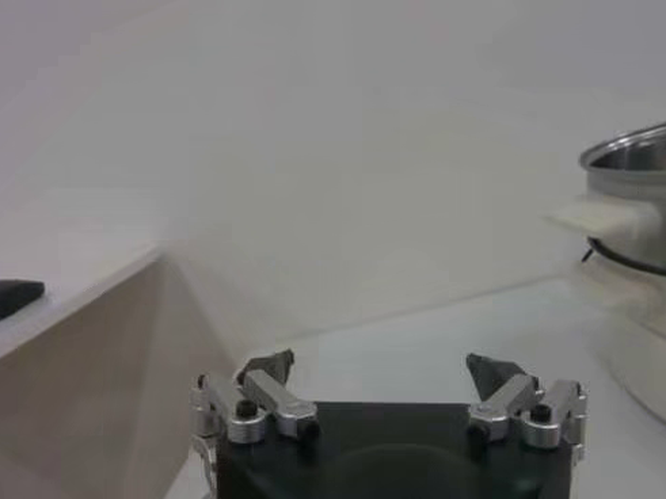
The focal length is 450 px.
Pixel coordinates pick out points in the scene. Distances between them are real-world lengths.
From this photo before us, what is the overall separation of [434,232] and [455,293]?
105 mm

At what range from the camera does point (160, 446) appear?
0.82m

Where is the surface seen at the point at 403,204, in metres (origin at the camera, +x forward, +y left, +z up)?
(0.653, -0.105, 0.067)

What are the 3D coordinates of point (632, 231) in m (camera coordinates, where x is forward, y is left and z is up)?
(0.293, -0.208, 0.013)

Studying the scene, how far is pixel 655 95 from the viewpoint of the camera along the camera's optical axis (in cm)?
57.9

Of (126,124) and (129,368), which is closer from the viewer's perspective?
(126,124)

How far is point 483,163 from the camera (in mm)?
626

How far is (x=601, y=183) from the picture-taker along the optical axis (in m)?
0.33

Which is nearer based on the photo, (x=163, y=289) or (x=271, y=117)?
(x=271, y=117)

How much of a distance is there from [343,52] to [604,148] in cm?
34.8

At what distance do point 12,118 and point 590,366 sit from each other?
0.81 metres

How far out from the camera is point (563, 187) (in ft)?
2.06

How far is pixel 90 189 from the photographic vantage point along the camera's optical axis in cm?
68.2

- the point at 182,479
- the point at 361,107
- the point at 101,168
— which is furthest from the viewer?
the point at 101,168

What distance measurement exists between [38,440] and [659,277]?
98.9 centimetres

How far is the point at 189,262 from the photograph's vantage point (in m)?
0.71

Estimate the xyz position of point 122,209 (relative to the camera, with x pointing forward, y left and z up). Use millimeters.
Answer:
(689, 313, 60)

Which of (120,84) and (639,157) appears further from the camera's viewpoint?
(120,84)

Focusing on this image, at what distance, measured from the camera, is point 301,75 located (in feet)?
1.99

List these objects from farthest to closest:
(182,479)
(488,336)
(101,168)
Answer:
(101,168), (488,336), (182,479)

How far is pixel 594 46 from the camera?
0.57 meters

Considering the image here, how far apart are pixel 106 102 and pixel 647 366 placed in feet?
2.33

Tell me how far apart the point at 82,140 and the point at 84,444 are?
54.3 cm
